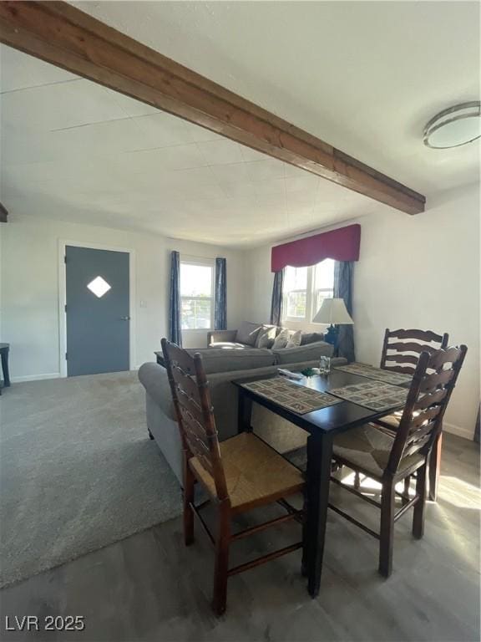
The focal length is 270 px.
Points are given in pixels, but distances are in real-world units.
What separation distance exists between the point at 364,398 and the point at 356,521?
618mm

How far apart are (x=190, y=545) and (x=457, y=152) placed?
3.16 meters

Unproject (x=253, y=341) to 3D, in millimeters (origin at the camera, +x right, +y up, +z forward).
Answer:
(231, -366, 4746)

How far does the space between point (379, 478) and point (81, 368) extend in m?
4.39

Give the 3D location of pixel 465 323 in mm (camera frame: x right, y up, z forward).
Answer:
(2173, -20, 2564)

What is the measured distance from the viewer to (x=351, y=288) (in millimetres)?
3627

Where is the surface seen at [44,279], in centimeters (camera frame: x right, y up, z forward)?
(-289, 61, 391)

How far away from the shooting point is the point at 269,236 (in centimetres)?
466

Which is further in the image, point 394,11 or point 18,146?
point 18,146

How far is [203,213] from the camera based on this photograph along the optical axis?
3.49 meters

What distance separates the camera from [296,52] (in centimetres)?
123

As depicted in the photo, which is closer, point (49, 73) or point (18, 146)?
point (49, 73)

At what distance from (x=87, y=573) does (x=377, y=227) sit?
3.97 m

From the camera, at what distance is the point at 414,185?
2.59 metres

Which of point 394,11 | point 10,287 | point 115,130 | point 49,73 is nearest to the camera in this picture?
point 394,11

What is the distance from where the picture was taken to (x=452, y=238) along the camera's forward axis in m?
2.65

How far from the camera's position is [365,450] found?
1396 mm

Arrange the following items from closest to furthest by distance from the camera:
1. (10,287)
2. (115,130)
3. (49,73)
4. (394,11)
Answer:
(394,11)
(49,73)
(115,130)
(10,287)

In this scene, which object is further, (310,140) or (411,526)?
(310,140)

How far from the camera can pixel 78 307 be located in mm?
4176

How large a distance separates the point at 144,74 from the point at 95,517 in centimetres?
232

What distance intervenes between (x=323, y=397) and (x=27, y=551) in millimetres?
1652

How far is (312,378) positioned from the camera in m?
1.79
